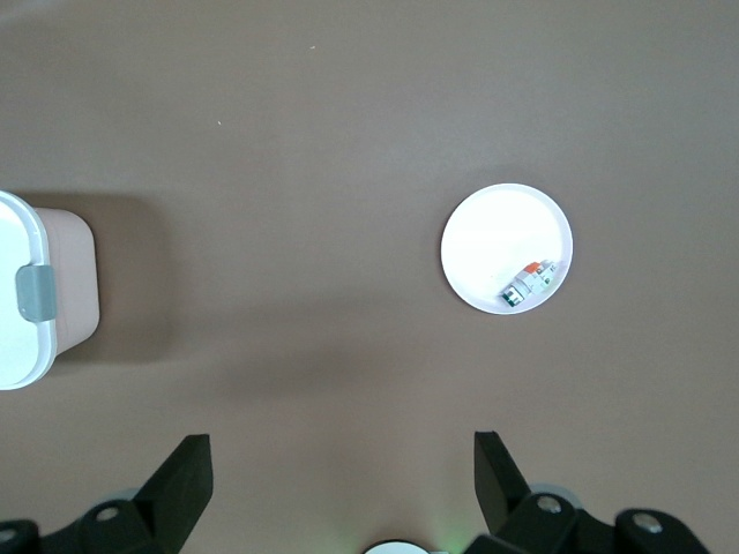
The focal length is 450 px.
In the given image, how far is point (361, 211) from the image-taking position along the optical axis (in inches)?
25.19

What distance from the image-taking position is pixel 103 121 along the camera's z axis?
0.630 metres

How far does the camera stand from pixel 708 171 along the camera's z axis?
62.2 centimetres

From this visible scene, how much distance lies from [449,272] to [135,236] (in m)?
0.460

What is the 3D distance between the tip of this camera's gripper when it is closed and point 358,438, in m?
0.554

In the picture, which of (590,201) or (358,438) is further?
(358,438)

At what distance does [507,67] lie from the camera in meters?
0.609

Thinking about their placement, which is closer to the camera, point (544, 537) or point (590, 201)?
point (544, 537)

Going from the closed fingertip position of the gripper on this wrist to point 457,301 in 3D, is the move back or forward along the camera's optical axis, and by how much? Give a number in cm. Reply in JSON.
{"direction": "forward", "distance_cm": 49.0}

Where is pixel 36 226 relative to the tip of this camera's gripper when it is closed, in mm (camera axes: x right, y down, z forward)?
(-368, -119, 336)

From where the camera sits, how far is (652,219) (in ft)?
2.075

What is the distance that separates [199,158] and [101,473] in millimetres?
520

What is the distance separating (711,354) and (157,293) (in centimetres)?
82.9

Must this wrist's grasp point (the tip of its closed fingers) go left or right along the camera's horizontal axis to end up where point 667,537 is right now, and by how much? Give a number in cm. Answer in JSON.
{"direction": "right", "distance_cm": 7.1}

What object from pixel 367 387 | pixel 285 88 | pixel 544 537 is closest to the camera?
pixel 544 537

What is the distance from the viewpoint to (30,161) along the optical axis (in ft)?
2.096

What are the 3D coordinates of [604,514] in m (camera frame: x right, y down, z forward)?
(0.366, 0.371, 0.696)

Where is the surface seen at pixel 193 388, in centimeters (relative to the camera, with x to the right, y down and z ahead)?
(-27.3, 16.8, 68.0)

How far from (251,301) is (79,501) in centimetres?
43.7

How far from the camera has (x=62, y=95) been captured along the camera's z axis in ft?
2.054

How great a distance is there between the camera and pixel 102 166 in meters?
0.638

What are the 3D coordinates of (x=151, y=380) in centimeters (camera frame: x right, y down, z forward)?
(-33.7, 15.5, 68.0)

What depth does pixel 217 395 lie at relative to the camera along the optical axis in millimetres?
681

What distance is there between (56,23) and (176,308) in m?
0.427

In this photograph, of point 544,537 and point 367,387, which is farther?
point 367,387

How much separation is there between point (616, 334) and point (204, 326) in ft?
2.004

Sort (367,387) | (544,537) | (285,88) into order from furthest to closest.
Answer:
1. (367,387)
2. (285,88)
3. (544,537)
